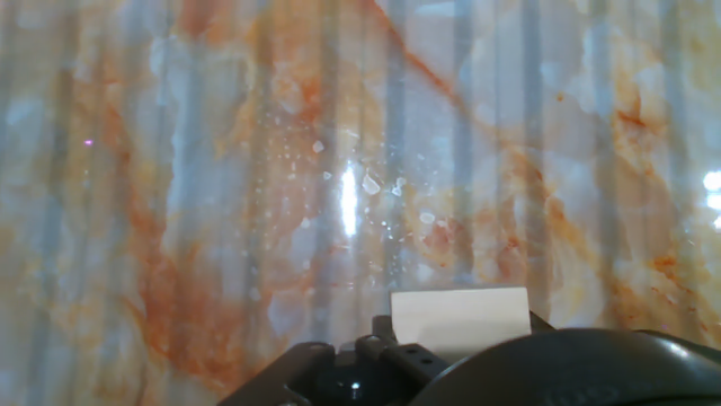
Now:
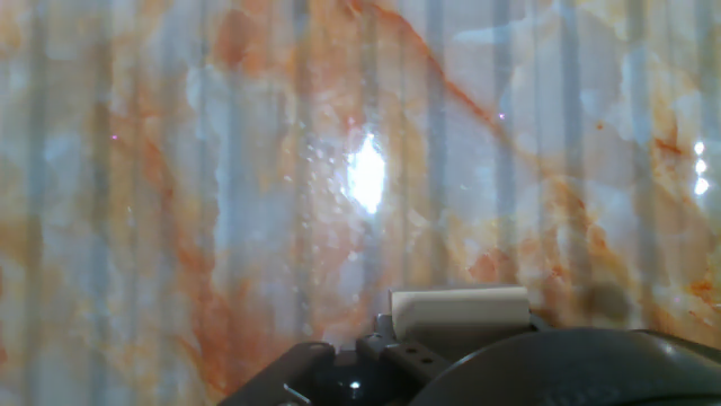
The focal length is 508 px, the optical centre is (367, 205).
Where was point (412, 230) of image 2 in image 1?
[367, 198]
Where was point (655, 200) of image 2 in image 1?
[616, 172]
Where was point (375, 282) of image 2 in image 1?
[327, 250]
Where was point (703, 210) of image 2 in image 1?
[667, 183]
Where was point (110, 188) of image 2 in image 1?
[69, 151]
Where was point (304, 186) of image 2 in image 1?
[260, 152]
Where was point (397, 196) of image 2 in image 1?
[352, 164]
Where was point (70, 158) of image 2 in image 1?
[33, 121]
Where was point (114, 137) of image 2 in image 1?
[76, 102]
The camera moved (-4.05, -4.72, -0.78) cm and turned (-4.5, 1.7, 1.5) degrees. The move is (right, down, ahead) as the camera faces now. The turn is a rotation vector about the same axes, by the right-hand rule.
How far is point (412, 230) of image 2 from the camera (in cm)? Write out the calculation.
In image 1: (367, 198)
Lens distortion: small
Without the rotation = (367, 198) rotated by (4.5, -1.7, -1.5) degrees = (351, 158)
Shift in y = 158 - 230 = -72 px
Pixels from centre = 158 - 205 = -47 px
Depth = (focal length * move down - pixels from centre * move ahead) / shift = (508 * (-4.72) - (-47) * (-0.78)) / (-72) = (-2397.76 - 36.66) / (-72) = -2434.42 / (-72) = 33.8 cm
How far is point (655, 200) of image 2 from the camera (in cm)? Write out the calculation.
In image 1: (616, 172)
Lens distortion: small
Without the rotation = (616, 172) rotated by (4.5, -1.7, -1.5) degrees = (598, 126)
Shift in y = 126 - 200 = -74 px
Pixels from centre = 126 - 205 = -79 px
Depth = (focal length * move down - pixels from centre * move ahead) / shift = (508 * (-4.72) - (-79) * (-0.78)) / (-74) = (-2397.76 - 61.62) / (-74) = -2459.38 / (-74) = 33.2 cm
